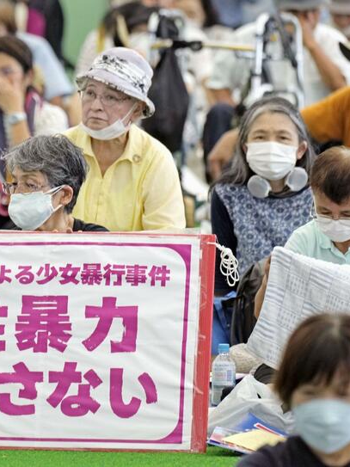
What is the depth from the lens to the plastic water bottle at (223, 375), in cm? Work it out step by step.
Edge pixels: (219, 344), (219, 403)
Physical span parallel to the image plane: about 28.2 cm
Apparent span = 403 - 344 = 59 px
Focal length: about 3100 px
Depth = focal length * physical span / apparent span = 3100 * 28.2 / 59 = 1481.7 cm
